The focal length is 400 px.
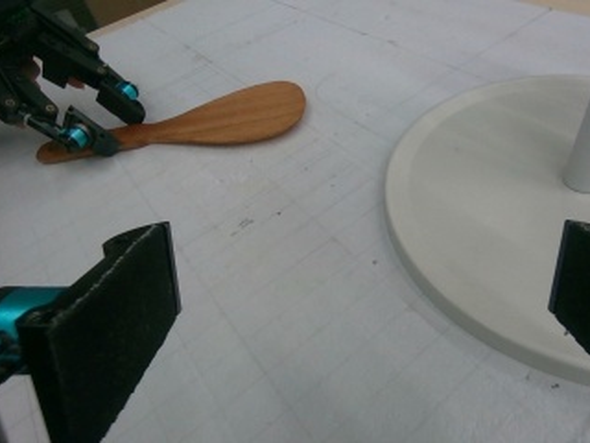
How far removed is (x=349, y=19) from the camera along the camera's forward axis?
410 millimetres

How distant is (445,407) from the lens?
15.5 centimetres

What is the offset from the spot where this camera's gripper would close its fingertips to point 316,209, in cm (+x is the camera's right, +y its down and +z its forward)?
(-0.3, -1.3, 12.9)

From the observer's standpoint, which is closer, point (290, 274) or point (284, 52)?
point (290, 274)

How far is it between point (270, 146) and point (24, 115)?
0.563 ft

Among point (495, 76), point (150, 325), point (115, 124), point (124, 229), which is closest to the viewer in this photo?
point (150, 325)

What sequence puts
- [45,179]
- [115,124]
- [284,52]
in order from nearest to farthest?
1. [45,179]
2. [115,124]
3. [284,52]

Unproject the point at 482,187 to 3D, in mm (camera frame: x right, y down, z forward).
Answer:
(102, -19, 211)

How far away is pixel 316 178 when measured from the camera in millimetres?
260

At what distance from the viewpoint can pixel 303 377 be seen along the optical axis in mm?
176

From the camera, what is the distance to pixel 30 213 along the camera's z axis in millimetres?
298

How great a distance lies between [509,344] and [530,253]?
4.6 cm

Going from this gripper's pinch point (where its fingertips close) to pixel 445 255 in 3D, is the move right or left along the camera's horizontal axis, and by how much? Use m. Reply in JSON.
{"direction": "right", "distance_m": 0.056}

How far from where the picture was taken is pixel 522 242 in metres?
0.184

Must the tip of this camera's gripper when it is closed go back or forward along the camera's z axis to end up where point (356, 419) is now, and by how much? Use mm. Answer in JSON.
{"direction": "forward", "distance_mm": 48}

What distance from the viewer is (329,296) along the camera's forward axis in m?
0.200

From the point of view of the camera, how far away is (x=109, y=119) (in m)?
0.368

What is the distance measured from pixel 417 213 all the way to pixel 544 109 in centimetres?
11.7

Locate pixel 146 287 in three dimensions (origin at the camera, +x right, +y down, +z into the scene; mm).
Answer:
(-29, 13, 81)

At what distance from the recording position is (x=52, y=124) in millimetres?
297

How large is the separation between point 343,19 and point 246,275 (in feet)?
1.041

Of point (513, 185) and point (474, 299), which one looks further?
point (513, 185)

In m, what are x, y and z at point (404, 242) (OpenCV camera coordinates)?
(0.055, 0.011, 0.198)

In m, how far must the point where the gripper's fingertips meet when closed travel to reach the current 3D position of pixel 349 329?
0.087

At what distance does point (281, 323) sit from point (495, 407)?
9.8 cm

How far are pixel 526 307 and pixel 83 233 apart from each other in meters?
0.261

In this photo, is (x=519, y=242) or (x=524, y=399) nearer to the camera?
(x=524, y=399)
